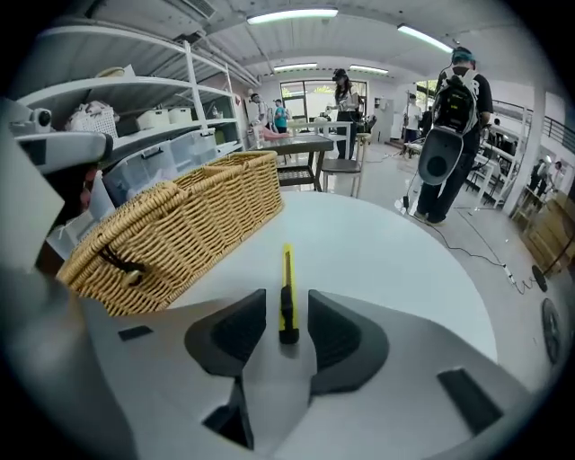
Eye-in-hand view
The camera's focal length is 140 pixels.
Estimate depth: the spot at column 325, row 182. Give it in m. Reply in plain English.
About 1.28 m.
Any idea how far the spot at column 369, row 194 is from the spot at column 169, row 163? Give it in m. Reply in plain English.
About 2.10 m, straight-line.
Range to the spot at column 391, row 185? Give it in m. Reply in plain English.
The spot at column 391, row 185 sits about 1.72 m away.
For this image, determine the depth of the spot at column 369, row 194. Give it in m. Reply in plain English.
1.57 m or so.
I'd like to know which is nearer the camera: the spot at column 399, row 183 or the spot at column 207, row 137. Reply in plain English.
Going with the spot at column 207, row 137.
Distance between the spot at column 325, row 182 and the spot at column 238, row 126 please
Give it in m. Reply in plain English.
Straight line: 1.90 m.
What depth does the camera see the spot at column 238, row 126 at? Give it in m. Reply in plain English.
It's 1.92 m away.
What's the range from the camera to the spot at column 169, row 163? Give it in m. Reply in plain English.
Estimated at 0.79 m.
